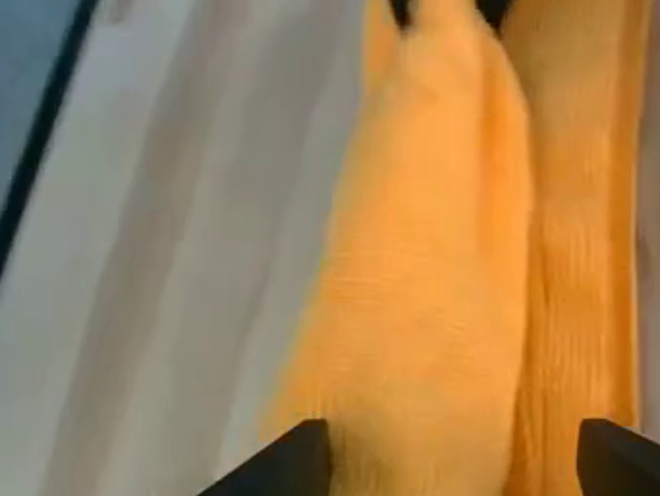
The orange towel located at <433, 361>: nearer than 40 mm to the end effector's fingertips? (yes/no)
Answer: Yes.
